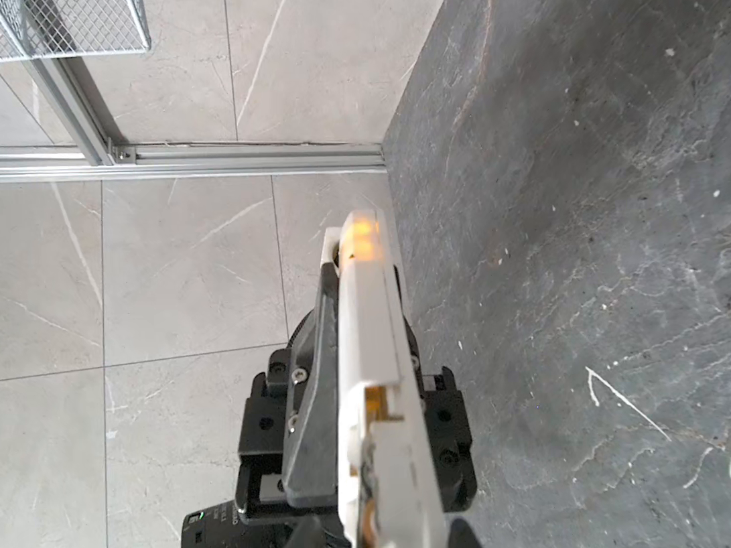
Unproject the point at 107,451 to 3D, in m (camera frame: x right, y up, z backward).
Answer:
(-0.340, -0.220, -0.607)

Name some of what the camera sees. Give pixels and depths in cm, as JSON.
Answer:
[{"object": "remote", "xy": [381, 365], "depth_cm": 9.8}]

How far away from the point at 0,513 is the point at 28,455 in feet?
0.22

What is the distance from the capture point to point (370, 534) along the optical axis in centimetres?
7.3

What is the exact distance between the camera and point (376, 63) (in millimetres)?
600

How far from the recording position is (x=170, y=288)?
679 millimetres

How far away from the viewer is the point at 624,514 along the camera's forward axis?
285 millimetres

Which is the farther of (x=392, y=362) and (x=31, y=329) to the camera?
(x=31, y=329)

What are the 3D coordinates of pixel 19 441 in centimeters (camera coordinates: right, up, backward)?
(-44.0, -20.1, -59.1)

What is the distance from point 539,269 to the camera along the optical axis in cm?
35.4

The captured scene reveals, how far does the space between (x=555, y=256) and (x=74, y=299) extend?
0.64 meters

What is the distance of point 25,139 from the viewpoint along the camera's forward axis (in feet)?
2.11

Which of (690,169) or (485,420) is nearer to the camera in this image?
(690,169)

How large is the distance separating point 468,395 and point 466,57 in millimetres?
331

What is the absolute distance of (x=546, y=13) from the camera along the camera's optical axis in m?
0.32

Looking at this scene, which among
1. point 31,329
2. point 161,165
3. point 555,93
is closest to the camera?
point 555,93

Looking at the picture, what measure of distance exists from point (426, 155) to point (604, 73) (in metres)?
0.29

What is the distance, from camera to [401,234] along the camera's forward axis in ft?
2.19
